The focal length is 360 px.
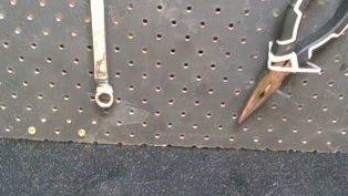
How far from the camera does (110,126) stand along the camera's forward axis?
37.5 cm

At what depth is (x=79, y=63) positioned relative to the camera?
34.7cm

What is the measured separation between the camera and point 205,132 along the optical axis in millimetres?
376

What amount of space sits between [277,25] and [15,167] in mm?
282

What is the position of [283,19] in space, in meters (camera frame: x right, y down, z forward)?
(0.096, -0.069, 0.316)

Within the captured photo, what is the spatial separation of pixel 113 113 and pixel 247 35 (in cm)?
15.3

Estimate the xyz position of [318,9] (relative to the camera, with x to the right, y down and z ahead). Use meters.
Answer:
(0.130, -0.079, 0.323)

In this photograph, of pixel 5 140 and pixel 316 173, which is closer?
pixel 316 173

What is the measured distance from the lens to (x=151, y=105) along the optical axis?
36.4 centimetres

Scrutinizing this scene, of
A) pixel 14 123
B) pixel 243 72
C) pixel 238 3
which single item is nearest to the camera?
pixel 238 3

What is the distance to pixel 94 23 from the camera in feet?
1.047

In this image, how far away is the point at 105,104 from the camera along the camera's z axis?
360mm

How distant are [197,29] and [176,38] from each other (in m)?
0.021

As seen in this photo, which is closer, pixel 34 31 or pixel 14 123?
pixel 34 31

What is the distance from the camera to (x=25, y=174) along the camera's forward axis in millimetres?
336

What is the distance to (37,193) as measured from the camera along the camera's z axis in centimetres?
31.6

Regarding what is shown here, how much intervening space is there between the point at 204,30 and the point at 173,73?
51 mm

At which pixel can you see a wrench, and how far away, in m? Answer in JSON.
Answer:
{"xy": [97, 11], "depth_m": 0.314}
